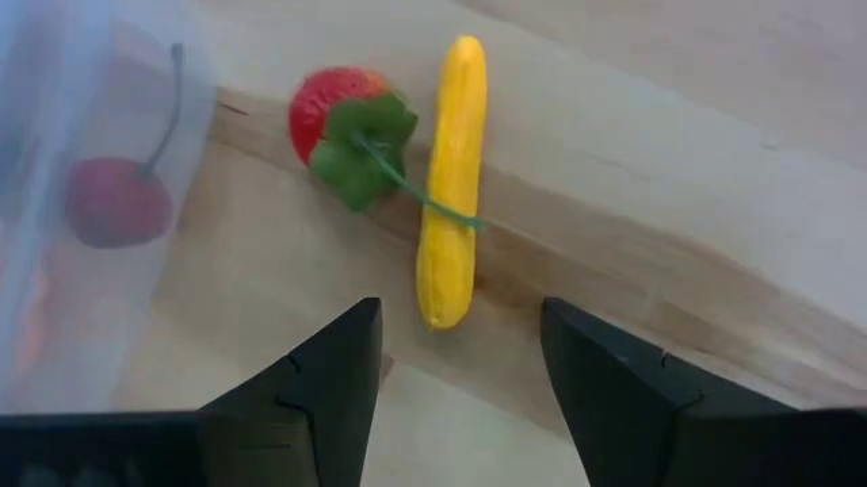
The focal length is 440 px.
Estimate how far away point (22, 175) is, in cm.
13.1
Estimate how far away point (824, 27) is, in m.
0.092
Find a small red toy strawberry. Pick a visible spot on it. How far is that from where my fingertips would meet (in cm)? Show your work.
Where the fingertips would meet: pixel (475, 317), depth ≈ 10.9 cm
Small red toy strawberry: pixel (354, 121), depth ≈ 9.2 cm
Ahead = object depth - fingertip depth = 9.2 - 10.9 = -1.7 cm
Right of the fingertips ≈ -2.7 cm
Down from the fingertips ≈ -4.4 cm
Straight-line distance = √(ahead² + right² + down²) = √((-1.7)² + (-2.7)² + (-4.4)²) = 5.4 cm
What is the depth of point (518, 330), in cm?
11.3
